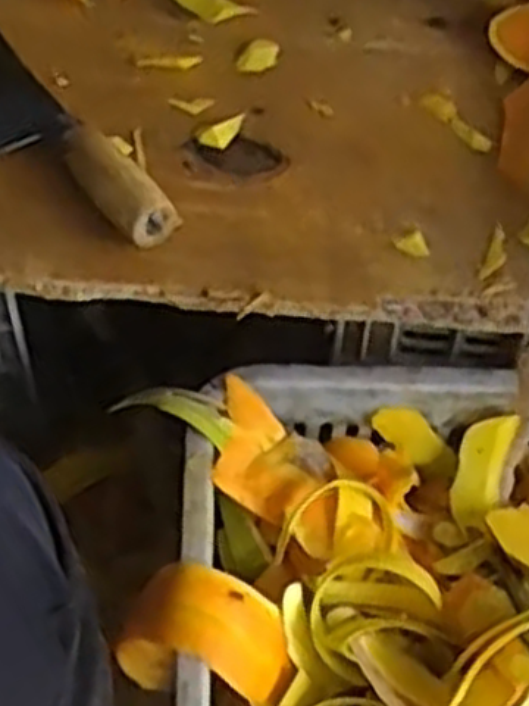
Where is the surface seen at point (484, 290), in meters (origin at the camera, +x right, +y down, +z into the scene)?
(0.113, -0.032, 0.554)

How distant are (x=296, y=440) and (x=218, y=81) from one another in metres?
0.21

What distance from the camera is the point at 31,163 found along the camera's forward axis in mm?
566

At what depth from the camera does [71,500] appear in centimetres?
74.0

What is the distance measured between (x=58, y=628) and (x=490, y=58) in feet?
1.41

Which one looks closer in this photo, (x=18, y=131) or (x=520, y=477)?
(x=18, y=131)

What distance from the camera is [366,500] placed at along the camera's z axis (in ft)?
1.94

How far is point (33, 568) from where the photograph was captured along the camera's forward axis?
1.265 feet

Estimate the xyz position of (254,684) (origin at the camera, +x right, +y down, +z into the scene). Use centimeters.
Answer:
(-0.5, 16.9, 54.4)

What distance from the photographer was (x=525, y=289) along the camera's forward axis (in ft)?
1.83

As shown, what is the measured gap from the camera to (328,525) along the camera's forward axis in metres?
0.59

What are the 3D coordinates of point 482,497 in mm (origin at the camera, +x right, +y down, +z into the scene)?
(129, 86, 634)

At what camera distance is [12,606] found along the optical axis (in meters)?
0.38

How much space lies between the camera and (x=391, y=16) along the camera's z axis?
2.198 ft

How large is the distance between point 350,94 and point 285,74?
0.132 ft

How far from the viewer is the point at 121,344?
907 mm

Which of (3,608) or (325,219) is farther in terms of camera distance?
(325,219)

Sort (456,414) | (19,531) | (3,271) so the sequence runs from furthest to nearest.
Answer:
(456,414) > (3,271) > (19,531)

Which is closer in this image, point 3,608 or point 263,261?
point 3,608

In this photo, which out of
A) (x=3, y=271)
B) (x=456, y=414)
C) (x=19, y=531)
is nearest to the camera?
(x=19, y=531)

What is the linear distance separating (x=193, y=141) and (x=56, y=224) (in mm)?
98

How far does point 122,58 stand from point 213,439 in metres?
0.23

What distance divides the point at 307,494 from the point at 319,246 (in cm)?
13.4
